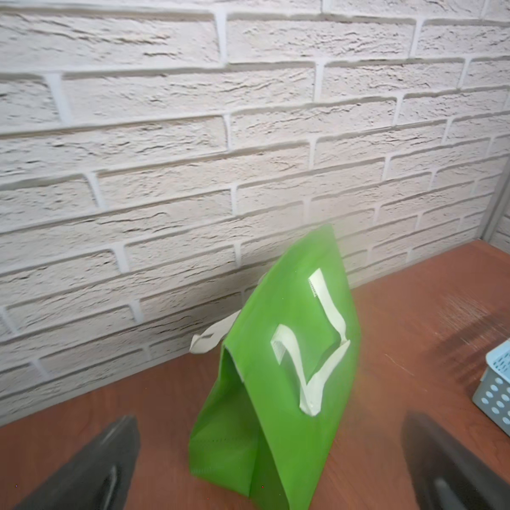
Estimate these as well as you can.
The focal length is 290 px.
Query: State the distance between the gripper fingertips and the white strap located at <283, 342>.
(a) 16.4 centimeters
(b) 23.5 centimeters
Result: a
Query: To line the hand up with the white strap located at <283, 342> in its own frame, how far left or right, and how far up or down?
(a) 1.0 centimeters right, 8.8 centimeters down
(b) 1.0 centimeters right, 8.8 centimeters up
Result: a
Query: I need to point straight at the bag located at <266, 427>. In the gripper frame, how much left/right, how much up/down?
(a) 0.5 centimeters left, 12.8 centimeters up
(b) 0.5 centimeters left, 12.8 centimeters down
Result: b
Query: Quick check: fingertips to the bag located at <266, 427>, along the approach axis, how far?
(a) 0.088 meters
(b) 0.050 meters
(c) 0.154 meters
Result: a
